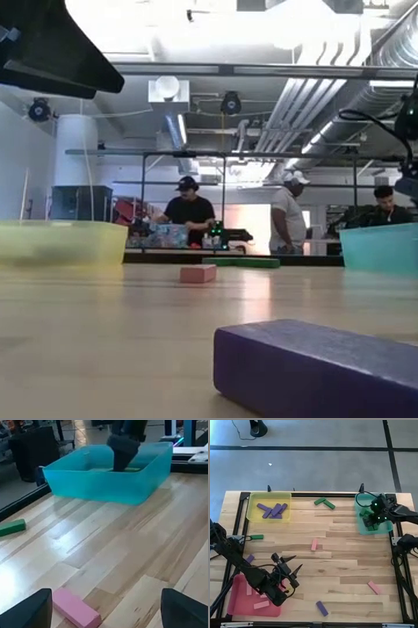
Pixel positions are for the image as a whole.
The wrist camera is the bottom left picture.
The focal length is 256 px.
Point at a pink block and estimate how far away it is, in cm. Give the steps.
Location: (77, 609)
Edges: (67, 619), (82, 600)
Apparent size = sqrt((82 - 67)^2 + (619 - 600)^2) = 24 px
True size: about 2.7 cm
Depth = focal length * true size / apparent size = 256 * 2.7 / 24 = 28.8 cm
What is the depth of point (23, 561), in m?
0.422
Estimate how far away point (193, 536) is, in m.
0.382
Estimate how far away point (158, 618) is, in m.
0.277
